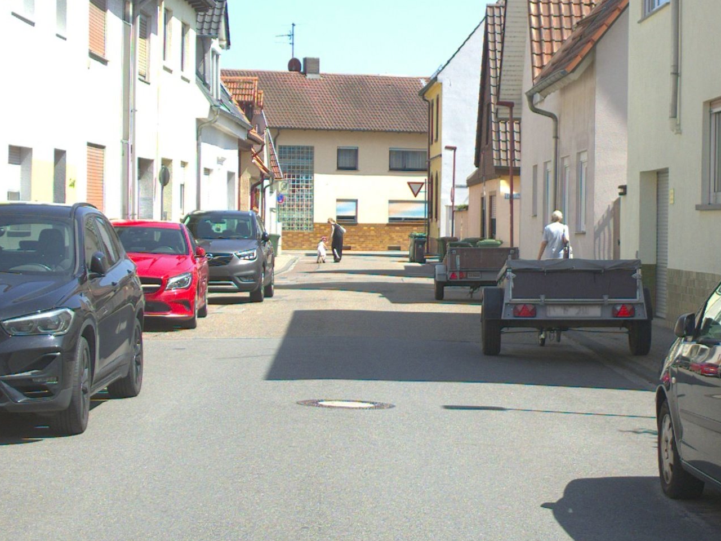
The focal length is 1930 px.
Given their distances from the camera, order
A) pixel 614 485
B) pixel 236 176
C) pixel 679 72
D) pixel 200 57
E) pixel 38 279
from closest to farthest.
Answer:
pixel 614 485 → pixel 38 279 → pixel 679 72 → pixel 200 57 → pixel 236 176

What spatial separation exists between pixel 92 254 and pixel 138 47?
875 inches

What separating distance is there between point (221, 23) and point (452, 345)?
89.2 ft

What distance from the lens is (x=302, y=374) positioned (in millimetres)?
18261

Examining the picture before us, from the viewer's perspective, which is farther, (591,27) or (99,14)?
(591,27)

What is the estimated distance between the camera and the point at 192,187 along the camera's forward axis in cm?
4347

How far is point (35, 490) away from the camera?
35.9 ft

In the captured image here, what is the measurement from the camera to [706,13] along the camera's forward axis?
24615 millimetres

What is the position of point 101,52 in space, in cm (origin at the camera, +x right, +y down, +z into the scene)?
(-432, -361, 3220)

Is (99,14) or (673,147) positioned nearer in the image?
(673,147)

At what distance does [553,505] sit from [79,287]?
4.58 m

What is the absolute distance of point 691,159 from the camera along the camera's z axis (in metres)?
25.6

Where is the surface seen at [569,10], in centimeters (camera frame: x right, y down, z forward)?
(430, -531, 3955)

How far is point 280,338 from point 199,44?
70.2 ft

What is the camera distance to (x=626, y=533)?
9.55 meters

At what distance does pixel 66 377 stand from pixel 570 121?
27.9m

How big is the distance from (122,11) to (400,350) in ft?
48.3

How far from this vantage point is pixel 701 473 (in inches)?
409

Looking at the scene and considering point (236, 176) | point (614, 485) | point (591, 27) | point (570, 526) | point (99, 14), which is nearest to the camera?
point (570, 526)

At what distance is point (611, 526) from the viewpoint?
9.72 m

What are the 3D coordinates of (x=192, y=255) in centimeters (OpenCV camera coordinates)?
(-226, -20, 2598)

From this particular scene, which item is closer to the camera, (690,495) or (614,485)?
(690,495)

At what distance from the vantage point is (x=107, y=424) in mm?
13982
